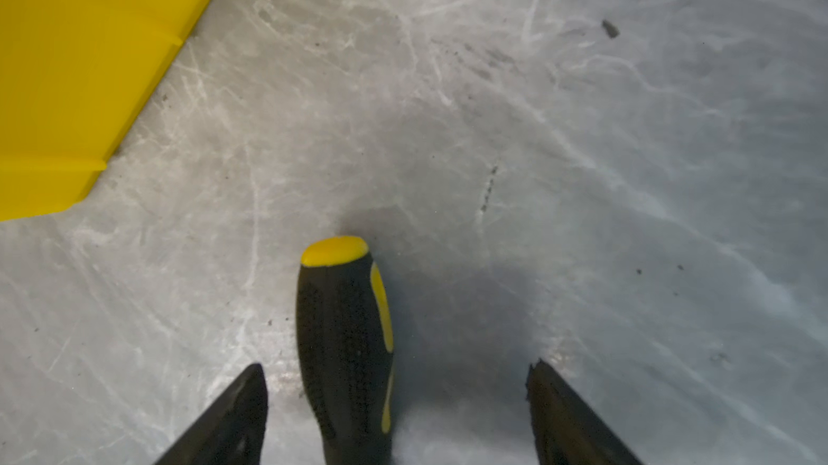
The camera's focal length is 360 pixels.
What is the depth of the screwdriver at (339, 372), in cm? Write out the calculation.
True size: about 2.4 cm
Endpoints: (302, 376), (393, 368)
Size in pixels = sqrt((393 - 302)^2 + (376 - 368)^2) = 91 px
Depth = focal length * true size / size in pixels = 360 * 2.4 / 91 = 9.5 cm
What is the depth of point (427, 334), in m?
0.11
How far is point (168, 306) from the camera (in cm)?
11.6
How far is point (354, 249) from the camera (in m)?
0.09
